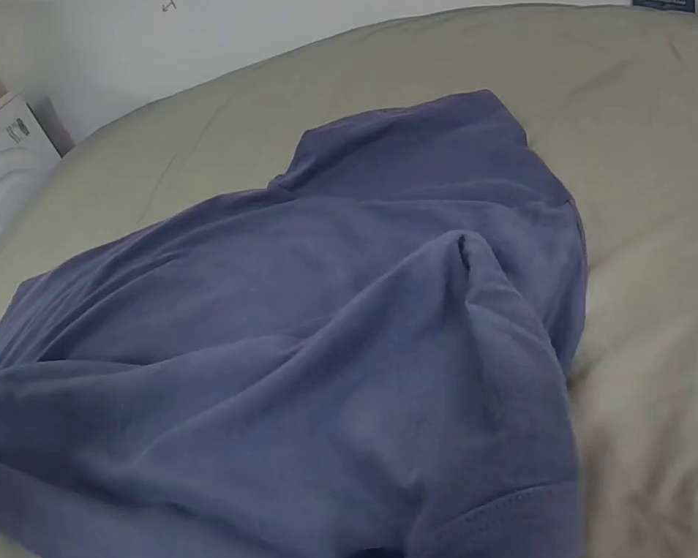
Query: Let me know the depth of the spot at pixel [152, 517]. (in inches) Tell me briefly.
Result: About 6.5 in.
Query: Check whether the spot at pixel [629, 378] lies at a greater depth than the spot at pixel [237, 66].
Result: No.
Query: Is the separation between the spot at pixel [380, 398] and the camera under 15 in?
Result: Yes.
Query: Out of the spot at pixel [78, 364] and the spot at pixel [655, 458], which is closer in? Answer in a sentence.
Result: The spot at pixel [655, 458] sits closer.
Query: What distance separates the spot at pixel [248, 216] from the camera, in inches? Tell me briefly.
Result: About 12.0 in from the camera.
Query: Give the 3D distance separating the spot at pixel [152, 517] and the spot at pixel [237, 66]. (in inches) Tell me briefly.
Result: Around 48.9 in.
